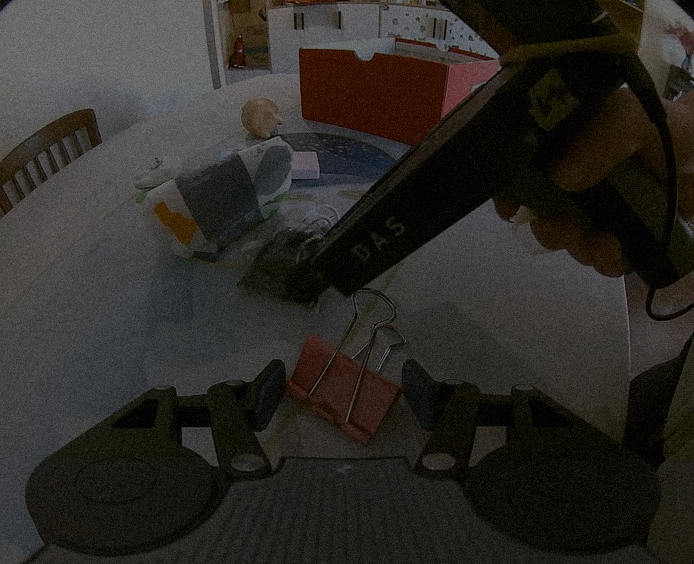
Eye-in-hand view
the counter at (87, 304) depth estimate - 19.7 centimeters
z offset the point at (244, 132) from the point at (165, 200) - 21.1 centimeters
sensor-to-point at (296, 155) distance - 30.8 centimeters
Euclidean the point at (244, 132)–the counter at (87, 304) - 30.4 centimeters
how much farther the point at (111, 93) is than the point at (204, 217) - 58.8 centimeters
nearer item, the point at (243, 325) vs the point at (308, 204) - the point at (243, 325)
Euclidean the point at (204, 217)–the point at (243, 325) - 7.6 centimeters
